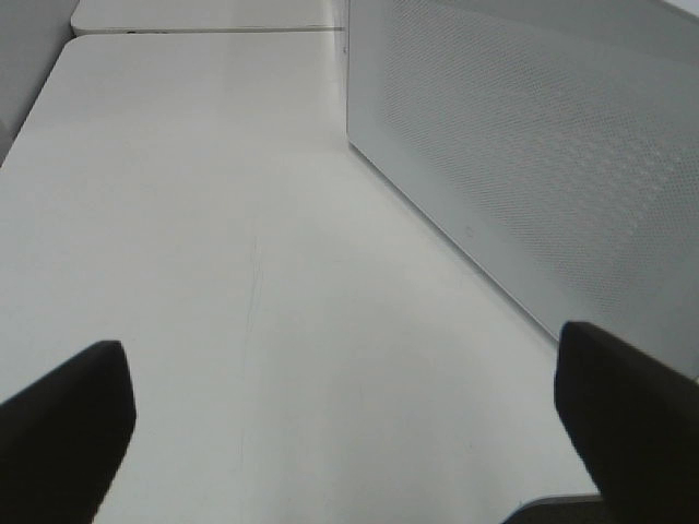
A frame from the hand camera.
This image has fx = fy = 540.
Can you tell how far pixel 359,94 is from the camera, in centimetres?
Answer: approximately 48.7 cm
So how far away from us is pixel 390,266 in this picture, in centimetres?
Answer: approximately 44.1 cm
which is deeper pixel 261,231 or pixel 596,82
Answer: pixel 261,231
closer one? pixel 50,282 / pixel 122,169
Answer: pixel 50,282
